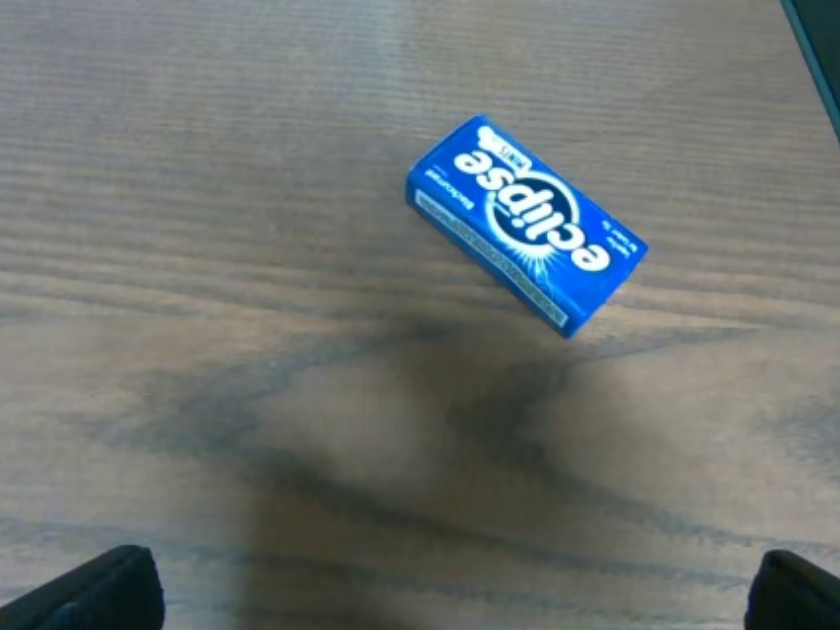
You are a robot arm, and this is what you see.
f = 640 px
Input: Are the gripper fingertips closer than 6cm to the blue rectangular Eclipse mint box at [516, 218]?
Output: No.
